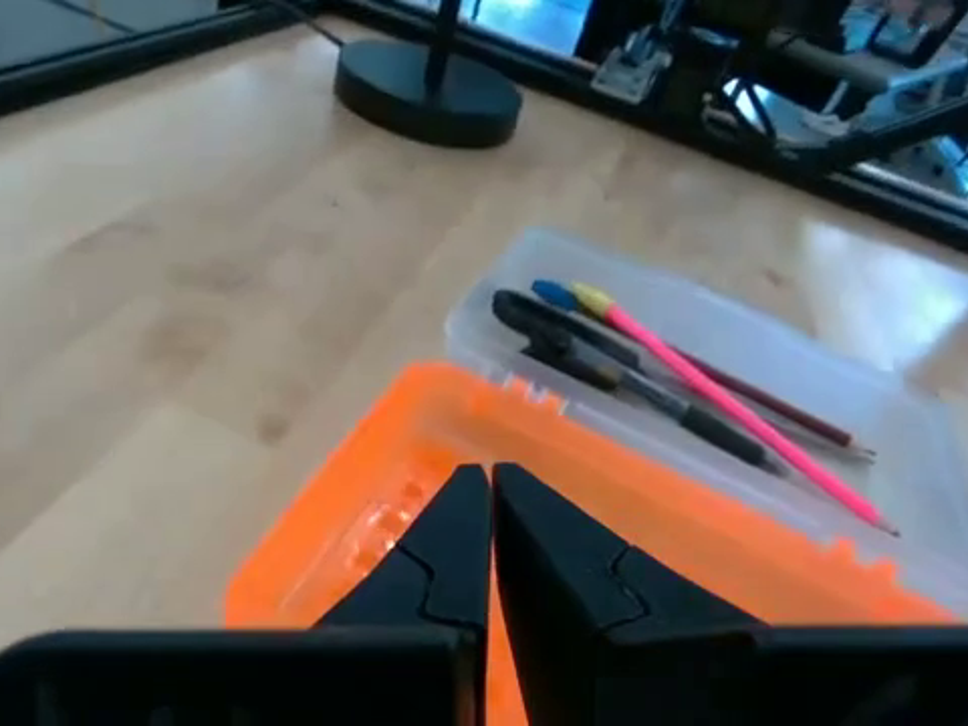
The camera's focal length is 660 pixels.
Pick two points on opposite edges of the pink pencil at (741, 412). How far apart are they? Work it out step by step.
True span ≈ 18.0 cm
Opposite edges: (571, 283), (895, 529)
Span in the image = √((895 - 571)² + (529 - 283)²) = 407 px
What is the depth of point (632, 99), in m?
0.622
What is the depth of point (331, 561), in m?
0.206
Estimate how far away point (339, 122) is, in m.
0.472
